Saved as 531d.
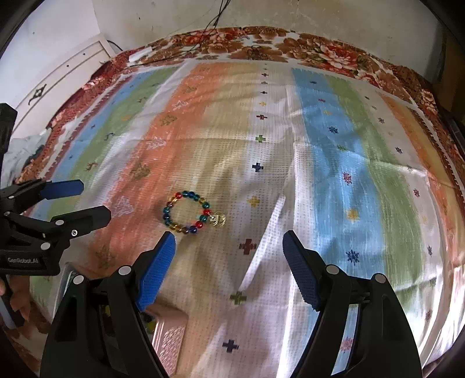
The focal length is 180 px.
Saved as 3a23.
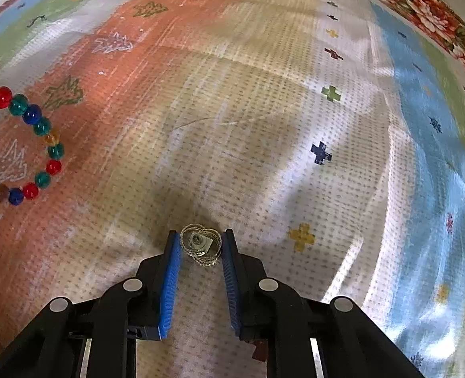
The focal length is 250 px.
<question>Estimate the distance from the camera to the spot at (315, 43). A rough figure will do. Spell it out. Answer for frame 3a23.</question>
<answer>one hundred ninety-nine millimetres</answer>
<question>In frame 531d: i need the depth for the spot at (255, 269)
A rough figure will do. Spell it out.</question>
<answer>one hundred seventy-six millimetres</answer>
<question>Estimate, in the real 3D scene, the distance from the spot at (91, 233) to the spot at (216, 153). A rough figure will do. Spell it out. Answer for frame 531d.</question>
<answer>two hundred thirty-nine millimetres</answer>
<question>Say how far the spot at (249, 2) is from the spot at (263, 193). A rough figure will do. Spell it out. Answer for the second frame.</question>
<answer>two hundred thirty-two millimetres</answer>
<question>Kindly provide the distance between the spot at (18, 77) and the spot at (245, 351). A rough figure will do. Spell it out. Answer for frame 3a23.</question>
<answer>two hundred sixty-seven millimetres</answer>
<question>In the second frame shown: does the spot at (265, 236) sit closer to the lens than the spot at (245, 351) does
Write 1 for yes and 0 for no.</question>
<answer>0</answer>
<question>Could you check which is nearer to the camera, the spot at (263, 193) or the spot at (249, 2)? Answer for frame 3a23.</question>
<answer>the spot at (263, 193)</answer>
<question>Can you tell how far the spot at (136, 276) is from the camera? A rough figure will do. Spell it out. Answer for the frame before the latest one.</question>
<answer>seventy millimetres</answer>
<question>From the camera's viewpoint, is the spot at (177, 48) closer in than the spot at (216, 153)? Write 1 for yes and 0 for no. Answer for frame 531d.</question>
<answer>0</answer>
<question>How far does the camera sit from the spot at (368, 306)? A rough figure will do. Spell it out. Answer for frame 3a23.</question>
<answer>one hundred sixteen millimetres</answer>
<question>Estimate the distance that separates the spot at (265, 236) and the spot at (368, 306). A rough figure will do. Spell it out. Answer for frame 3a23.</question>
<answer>seventy-nine millimetres</answer>
